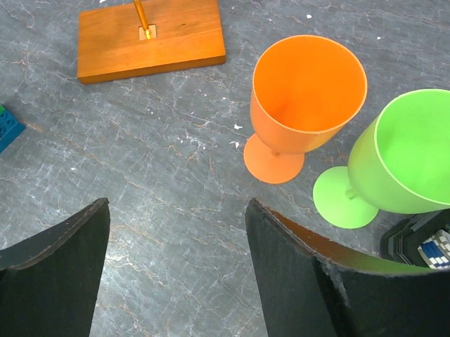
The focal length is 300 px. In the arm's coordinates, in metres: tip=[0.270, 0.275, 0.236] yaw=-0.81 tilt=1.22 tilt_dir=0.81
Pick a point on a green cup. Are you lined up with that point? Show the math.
Green cup: pixel (410, 175)
Going straight down, the gripper lands at: (202, 245)
Error right in the image ≈ 0.193 m
Error up in the image ≈ 0.051 m
Image right, in the arm's axes = (cos(yaw), sin(yaw)) = (cos(-0.81), sin(-0.81)) = (0.689, -0.724)
Image up, in the arm's axes = (-sin(yaw), cos(yaw)) = (0.724, 0.689)
Move = error right · image right + error up · image up = 0.193 · (0.689, -0.724) + 0.051 · (0.724, 0.689) = (0.170, -0.105) m
Goal = tip + move = (0.270, 0.275) + (0.170, -0.105) = (0.440, 0.170) m
Length of the move = √(0.170² + (-0.105)²) = 0.200 m
Lined up (within 0.02 m)? 0.200 ≥ 0.02, so no
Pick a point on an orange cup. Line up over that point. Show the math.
Orange cup: pixel (309, 76)
Going straight down, the gripper lands at: (202, 245)
Error right in the image ≈ 0.106 m
Error up in the image ≈ 0.133 m
Image right, in the arm's axes = (cos(yaw), sin(yaw)) = (cos(-0.81), sin(-0.81)) = (0.689, -0.724)
Image up, in the arm's axes = (-sin(yaw), cos(yaw)) = (0.724, 0.689)
Move = error right · image right + error up · image up = 0.106 · (0.689, -0.724) + 0.133 · (0.724, 0.689) = (0.169, 0.015) m
Goal = tip + move = (0.270, 0.275) + (0.169, 0.015) = (0.439, 0.290) m
Length of the move = √(0.169² + 0.015²) = 0.170 m
Lined up already (within 0.02 m)? 0.170 ≥ 0.02, so no
